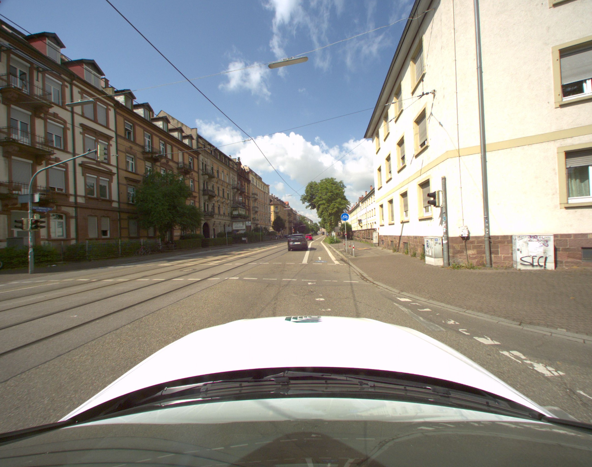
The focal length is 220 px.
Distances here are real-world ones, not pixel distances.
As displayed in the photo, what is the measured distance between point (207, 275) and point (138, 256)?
15.3 metres

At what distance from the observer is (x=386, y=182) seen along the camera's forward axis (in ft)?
53.0

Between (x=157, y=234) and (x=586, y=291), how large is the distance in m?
34.0

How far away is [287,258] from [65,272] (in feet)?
40.5

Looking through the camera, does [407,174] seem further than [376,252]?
No

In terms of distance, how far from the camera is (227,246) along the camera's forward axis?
34788 mm

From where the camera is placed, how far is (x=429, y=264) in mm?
8512

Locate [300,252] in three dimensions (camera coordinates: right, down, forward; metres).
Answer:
(0.04, 1.62, 17.39)

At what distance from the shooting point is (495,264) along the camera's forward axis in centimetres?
730

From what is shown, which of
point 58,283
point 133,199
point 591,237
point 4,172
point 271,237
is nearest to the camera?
point 591,237

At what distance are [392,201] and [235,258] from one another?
11.4 m

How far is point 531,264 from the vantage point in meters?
6.72

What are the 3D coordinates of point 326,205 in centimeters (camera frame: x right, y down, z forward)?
(444, -443, 3717)

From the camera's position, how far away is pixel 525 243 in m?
6.75

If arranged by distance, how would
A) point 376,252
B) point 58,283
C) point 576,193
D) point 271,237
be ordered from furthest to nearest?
point 271,237 > point 376,252 > point 58,283 > point 576,193

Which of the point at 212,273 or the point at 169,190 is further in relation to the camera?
the point at 169,190

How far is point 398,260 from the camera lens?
9.83m

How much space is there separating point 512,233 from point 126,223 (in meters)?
30.8

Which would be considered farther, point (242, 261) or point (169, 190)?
point (169, 190)

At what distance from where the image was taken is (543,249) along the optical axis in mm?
6520

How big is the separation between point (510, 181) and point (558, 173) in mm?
1073

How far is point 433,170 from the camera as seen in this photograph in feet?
29.4

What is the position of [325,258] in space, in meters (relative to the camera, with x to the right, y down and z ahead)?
(1.56, 1.61, 13.88)
